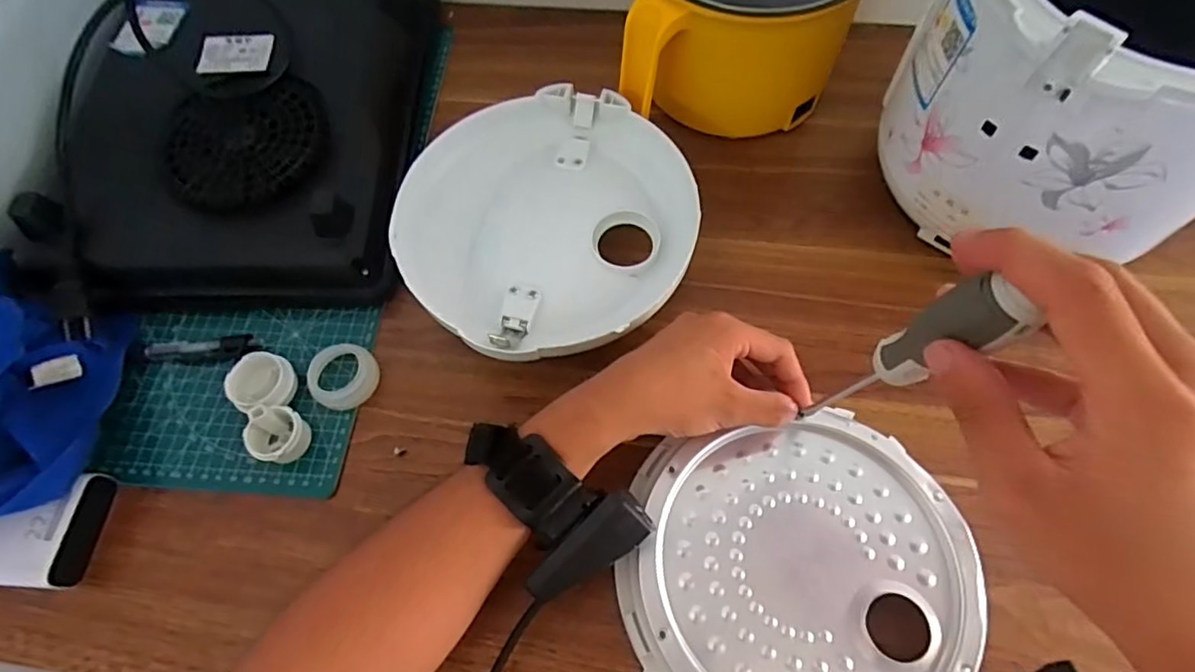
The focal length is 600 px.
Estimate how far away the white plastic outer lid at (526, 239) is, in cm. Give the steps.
Opposite edges: (390, 222), (701, 222)
Physical size: about 22.4 cm
Size in the image = 701 - 390 = 311 px
Depth = focal length * physical size / size in the image = 600 * 22.4 / 311 = 43.2 cm
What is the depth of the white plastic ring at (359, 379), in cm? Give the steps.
Opposite edges: (306, 377), (380, 377)
Physical size: about 5.1 cm
Size in the image = 380 - 306 = 74 px
Depth = focal length * physical size / size in the image = 600 * 5.1 / 74 = 41.4 cm
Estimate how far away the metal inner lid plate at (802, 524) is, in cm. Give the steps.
Opposite edges: (614, 566), (982, 566)
Physical size: about 20.7 cm
Size in the image = 982 - 614 = 368 px
Depth = focal length * physical size / size in the image = 600 * 20.7 / 368 = 33.8 cm
